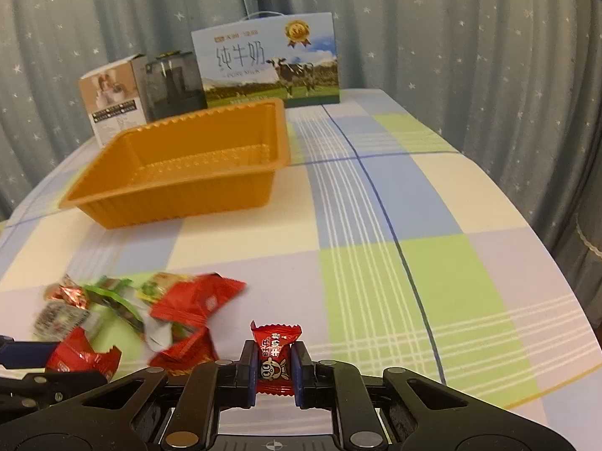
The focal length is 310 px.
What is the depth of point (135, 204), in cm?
31.7
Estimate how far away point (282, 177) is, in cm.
38.0
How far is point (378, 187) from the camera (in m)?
0.34
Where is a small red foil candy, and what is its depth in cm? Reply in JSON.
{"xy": [273, 338], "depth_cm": 13.9}
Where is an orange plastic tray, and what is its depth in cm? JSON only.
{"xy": [215, 160], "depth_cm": 43.4}
